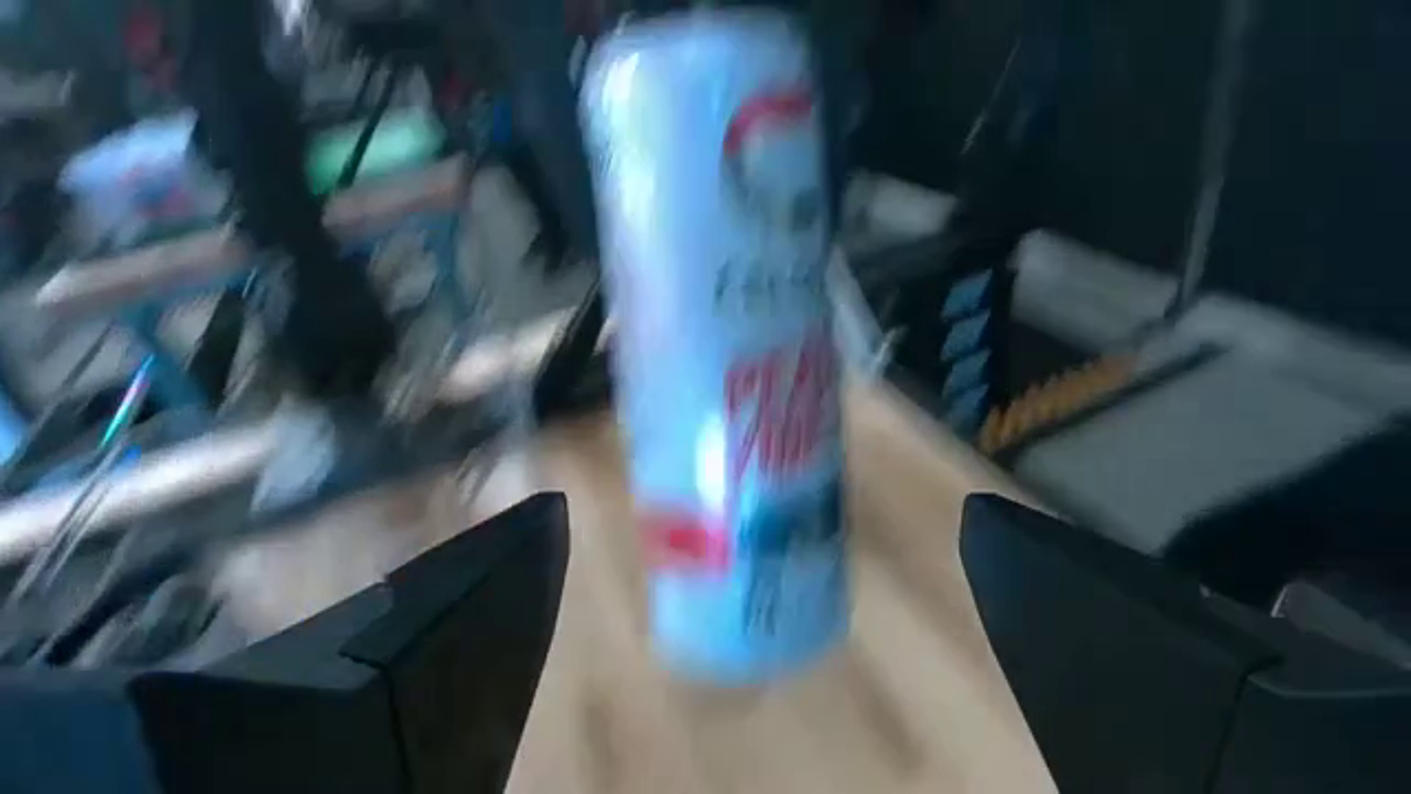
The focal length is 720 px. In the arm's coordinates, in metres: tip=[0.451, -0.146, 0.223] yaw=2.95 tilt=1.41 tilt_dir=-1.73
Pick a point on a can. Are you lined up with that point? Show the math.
Can: at (702, 113)
Where the gripper would land if lowered straight down: below the image
Gap right in the image ≈ -0.002 m
Gap up in the image ≈ 0.080 m
Image right, in the arm's axes = (cos(yaw), sin(yaw)) = (cos(2.95), sin(2.95)) = (-0.982, 0.190)
Image up, in the arm's axes = (-sin(yaw), cos(yaw)) = (-0.190, -0.982)
Move = gap right × image right + gap up × image up = -0.002 × (-0.982, 0.190) + 0.080 × (-0.190, -0.982) = (-0.013, -0.079) m
Target = tip + move = (0.451, -0.146) + (-0.013, -0.079) = (0.438, -0.225) m
Distance to move = √((-0.013)² + (-0.079)²) = 0.080 m
Lined up (within 0.02 m)? 0.080 ≥ 0.02, so no
